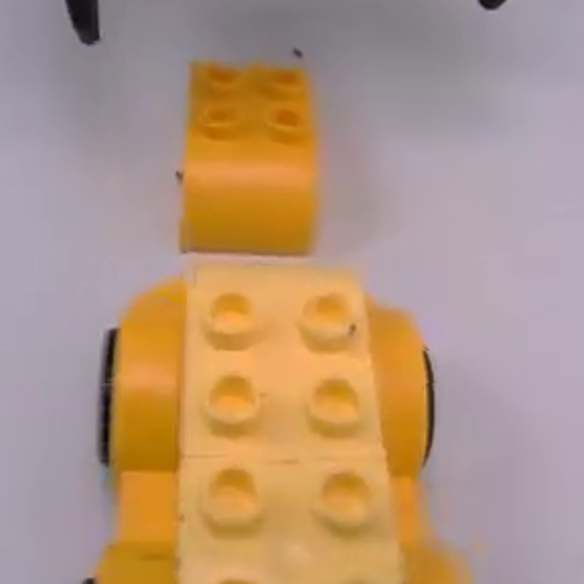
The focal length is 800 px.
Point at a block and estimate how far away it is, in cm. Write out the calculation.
Position in the image: (252, 136)
Endpoints: (185, 159), (317, 159)
Size in the image = 317 - 185 = 132 px
Actual size ≈ 3.1 cm
Distance from the camera = focal length · actual size / size in the image = 800 · 3.1 / 132 = 18.8 cm
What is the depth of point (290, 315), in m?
0.135
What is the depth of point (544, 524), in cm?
15.6
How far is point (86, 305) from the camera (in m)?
0.183
